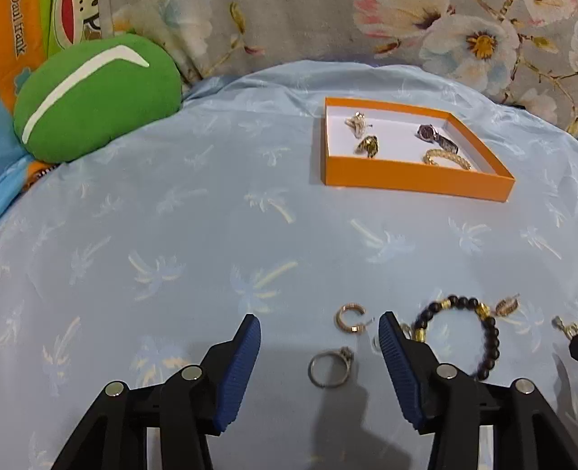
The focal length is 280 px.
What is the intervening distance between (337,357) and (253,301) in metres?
0.060

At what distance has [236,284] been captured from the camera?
17.3 cm

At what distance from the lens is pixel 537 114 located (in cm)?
41.6

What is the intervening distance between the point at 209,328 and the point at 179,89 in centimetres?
51.0

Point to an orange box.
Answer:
(413, 177)

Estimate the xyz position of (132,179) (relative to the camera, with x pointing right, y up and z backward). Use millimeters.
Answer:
(-184, 66, -285)

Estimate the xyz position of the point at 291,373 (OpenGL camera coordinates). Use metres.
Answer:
(0.000, -0.070, -0.129)

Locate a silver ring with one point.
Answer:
(331,366)

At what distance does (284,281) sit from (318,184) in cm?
11.7

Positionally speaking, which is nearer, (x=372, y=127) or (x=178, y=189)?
(x=178, y=189)

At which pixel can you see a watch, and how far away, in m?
(436, 137), 0.334 m

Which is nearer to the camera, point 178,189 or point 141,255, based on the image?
point 141,255

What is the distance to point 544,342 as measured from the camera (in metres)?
0.119

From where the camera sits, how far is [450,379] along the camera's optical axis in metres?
0.064

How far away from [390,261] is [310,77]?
39.4 centimetres

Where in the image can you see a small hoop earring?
[350,317]

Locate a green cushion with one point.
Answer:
(96, 97)

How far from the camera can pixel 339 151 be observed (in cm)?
31.0

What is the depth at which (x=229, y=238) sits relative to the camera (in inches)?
8.09

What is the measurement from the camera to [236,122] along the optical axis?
0.377m

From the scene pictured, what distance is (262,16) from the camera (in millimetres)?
405

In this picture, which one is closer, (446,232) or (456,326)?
(456,326)

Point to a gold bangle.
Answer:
(449, 156)
